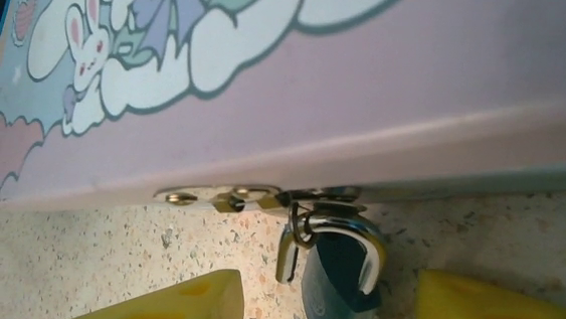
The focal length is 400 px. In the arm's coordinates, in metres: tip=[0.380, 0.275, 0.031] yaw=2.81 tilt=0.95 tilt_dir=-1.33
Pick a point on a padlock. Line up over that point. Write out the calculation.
Padlock: at (336, 311)
Where the gripper would land: (329, 289)
Offset right in the image ≈ 0.004 m
Offset up in the image ≈ -0.005 m
Image right, in the arm's axes = (cos(yaw), sin(yaw)) = (cos(2.81), sin(2.81)) = (-0.946, 0.326)
Image up, in the arm's axes = (-sin(yaw), cos(yaw)) = (-0.326, -0.946)
Move = offset right × image right + offset up × image up = 0.004 × (-0.946, 0.326) + (-0.005) × (-0.326, -0.946) = (-0.002, 0.006) m
Goal = tip + move = (0.380, 0.275) + (-0.002, 0.006) = (0.378, 0.281) m
Length of the move = √((-0.002)² + 0.006²) = 0.006 m
Lined up before the move (within 0.02 m)? 0.006 < 0.02, so yes
